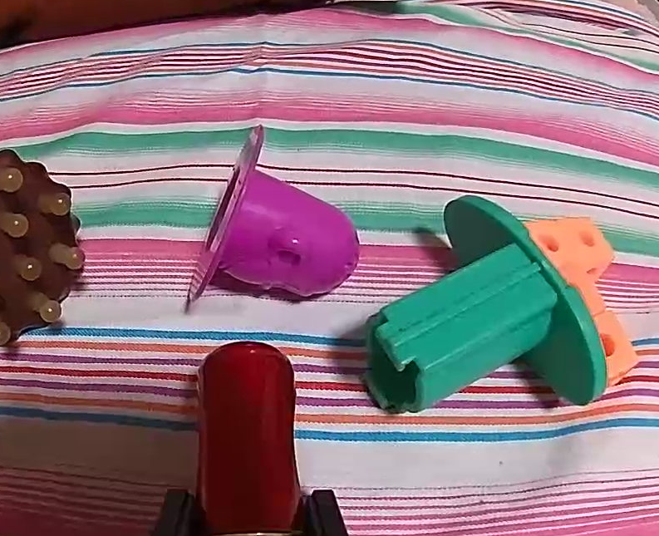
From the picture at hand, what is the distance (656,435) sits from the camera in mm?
146

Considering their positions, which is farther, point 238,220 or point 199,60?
point 199,60

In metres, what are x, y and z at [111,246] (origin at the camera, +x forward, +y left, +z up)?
(0.177, 0.080, 0.010)

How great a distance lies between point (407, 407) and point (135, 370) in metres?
0.084

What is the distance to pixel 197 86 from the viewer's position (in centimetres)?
23.9

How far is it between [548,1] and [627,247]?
0.256 metres

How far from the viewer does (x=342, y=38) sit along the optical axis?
27.2 cm

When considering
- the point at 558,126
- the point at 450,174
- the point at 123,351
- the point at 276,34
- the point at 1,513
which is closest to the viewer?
the point at 1,513

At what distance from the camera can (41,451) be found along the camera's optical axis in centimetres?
12.8

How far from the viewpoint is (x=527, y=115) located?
243 mm

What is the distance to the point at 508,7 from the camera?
1.085 ft

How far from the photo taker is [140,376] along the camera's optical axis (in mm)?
147

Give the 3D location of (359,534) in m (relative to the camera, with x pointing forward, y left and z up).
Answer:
(0.124, -0.010, -0.071)

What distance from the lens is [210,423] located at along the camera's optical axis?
113 millimetres

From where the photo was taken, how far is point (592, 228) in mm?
178

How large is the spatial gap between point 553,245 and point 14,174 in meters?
0.180

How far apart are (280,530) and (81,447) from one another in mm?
71

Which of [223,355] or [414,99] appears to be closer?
[223,355]

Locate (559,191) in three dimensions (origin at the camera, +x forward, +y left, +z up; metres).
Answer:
(0.213, -0.104, 0.038)

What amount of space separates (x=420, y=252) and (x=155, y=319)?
0.317 feet

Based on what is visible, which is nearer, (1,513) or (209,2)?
(1,513)

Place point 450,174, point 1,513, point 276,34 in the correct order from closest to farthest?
point 1,513, point 450,174, point 276,34

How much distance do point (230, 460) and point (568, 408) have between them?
112 mm
